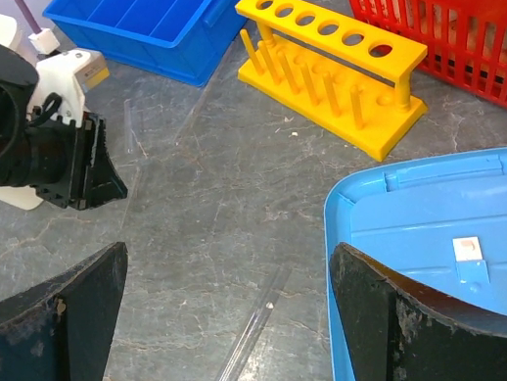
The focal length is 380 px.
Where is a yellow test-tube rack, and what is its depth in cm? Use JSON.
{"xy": [369, 112], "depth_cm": 41.7}
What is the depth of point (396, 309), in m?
0.091
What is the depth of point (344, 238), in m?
0.382
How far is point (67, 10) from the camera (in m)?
0.669
